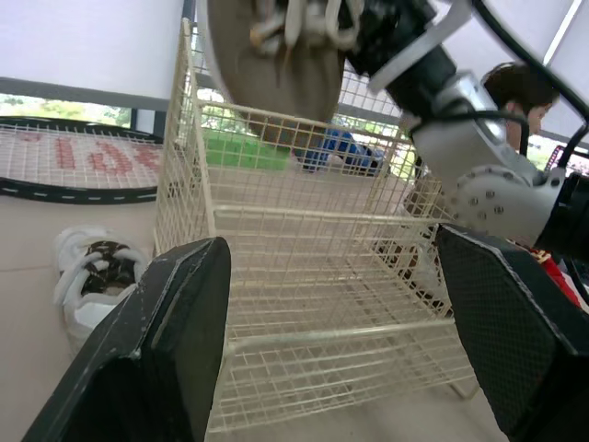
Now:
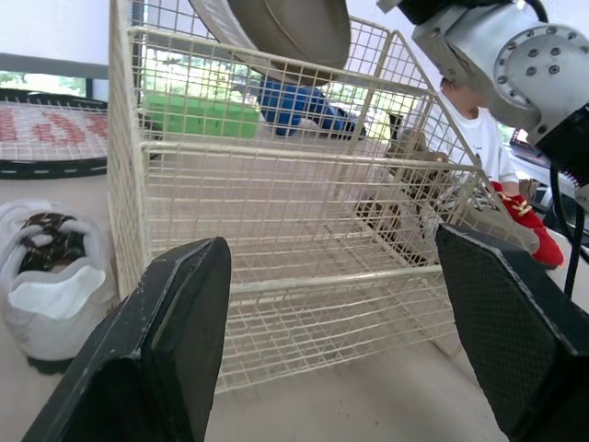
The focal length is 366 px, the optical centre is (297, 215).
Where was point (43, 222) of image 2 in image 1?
[102, 249]
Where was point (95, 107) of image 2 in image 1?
[141, 138]
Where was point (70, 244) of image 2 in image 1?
[122, 269]
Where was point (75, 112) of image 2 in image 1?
[123, 142]
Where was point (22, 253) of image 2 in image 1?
[85, 276]
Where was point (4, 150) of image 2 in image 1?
[64, 177]
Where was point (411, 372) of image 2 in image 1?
[424, 412]
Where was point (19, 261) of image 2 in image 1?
[83, 283]
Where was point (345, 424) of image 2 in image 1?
out of view
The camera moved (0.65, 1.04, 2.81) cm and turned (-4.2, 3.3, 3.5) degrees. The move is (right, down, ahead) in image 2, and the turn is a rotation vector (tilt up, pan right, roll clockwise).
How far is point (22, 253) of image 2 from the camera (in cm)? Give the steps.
In image 1: (85, 276)
Lens distortion: too large to triangulate
Depth by eye ≈ 21.8 cm
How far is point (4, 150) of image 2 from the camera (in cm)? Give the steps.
In image 1: (64, 177)
Lens distortion: too large to triangulate
Depth by eye ≈ 39.1 cm
